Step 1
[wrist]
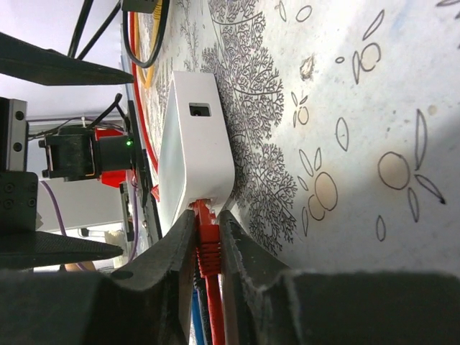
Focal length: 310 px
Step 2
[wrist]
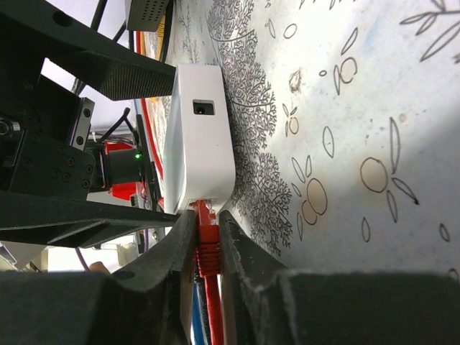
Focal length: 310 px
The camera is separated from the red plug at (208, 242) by 13.0 centimetres.
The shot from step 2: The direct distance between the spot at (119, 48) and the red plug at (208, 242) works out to 11.2 centimetres.
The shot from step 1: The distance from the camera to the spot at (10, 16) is 57.1 centimetres.
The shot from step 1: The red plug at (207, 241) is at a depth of 12.8 centimetres.
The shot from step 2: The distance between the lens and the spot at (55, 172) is 17.9 centimetres.
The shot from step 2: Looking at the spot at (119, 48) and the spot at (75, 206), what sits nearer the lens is the spot at (75, 206).
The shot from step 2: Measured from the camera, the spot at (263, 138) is 12.6 centimetres away.
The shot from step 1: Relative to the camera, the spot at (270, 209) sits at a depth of 12.5 centimetres.
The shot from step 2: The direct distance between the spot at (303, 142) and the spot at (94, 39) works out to 12.7 centimetres.
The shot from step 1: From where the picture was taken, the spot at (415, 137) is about 6.5 centimetres away.
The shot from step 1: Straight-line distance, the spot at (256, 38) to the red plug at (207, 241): 8.3 centimetres.
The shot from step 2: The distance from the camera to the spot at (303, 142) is 10.0 centimetres.
